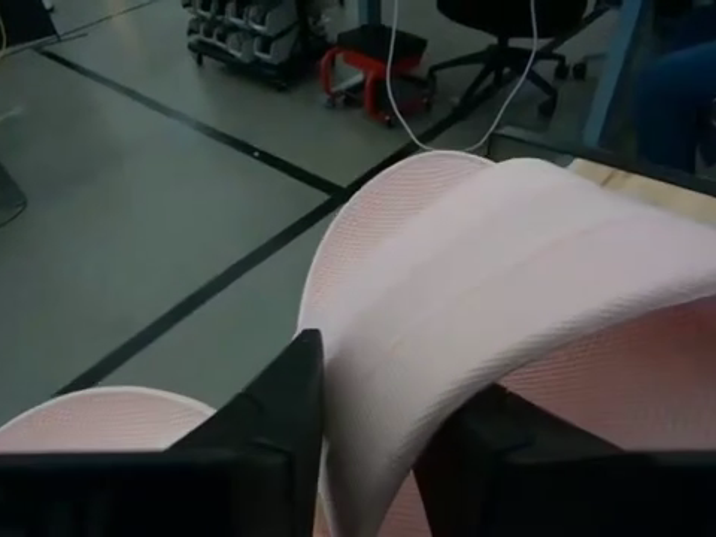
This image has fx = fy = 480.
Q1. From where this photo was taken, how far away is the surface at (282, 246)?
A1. about 5.8 feet

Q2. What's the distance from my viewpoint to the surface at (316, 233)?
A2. about 5.9 feet

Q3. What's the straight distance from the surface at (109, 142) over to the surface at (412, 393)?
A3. about 9.1 feet

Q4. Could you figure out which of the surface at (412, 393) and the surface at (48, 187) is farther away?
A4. the surface at (48, 187)

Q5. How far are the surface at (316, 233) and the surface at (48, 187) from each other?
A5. about 4.5 feet

